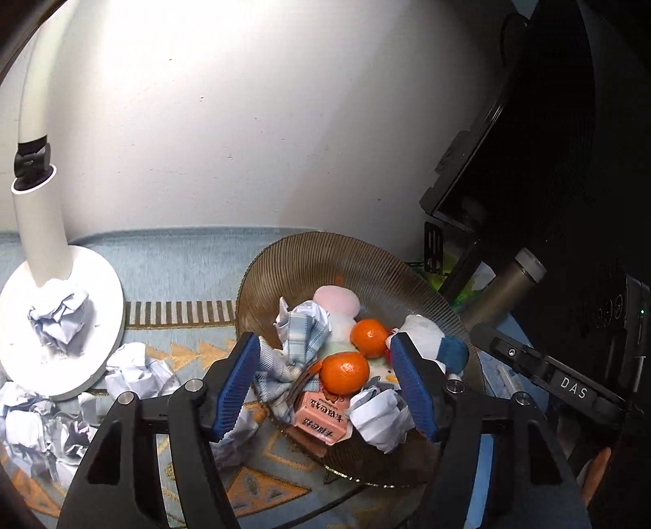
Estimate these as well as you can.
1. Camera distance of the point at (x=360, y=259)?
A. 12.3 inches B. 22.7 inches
A.
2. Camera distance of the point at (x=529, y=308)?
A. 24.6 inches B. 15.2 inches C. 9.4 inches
B.
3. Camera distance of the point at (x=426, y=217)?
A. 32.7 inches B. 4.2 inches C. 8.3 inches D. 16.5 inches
D.
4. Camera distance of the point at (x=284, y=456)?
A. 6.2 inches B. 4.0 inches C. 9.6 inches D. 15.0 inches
A.
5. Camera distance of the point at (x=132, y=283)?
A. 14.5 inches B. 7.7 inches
B.
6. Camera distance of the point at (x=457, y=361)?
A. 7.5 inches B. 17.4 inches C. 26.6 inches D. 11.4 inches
A.
